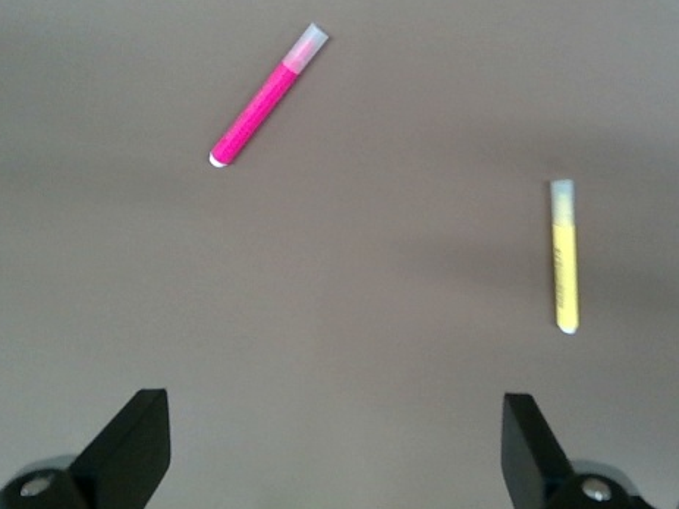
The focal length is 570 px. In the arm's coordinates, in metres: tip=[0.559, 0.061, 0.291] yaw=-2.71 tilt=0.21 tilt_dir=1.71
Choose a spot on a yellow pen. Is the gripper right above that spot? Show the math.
Yellow pen: at (562, 188)
Going straight down, the gripper lands at: (383, 159)
Offset right in the image ≈ 0.138 m
Offset up in the image ≈ -0.022 m
Image right, in the arm's axes = (cos(yaw), sin(yaw)) = (cos(-2.71), sin(-2.71)) = (-0.908, -0.418)
Image up, in the arm's axes = (-sin(yaw), cos(yaw)) = (0.418, -0.908)
Move = offset right * image right + offset up * image up = 0.138 * (-0.908, -0.418) + (-0.022) * (0.418, -0.908) = (-0.135, -0.038) m
Target = tip + move = (0.559, 0.061) + (-0.135, -0.038) = (0.424, 0.023) m
Length of the move = sqrt((-0.135)^2 + (-0.038)^2) = 0.140 m
Lined up (within 0.02 m)? 0.140 >= 0.02, so no
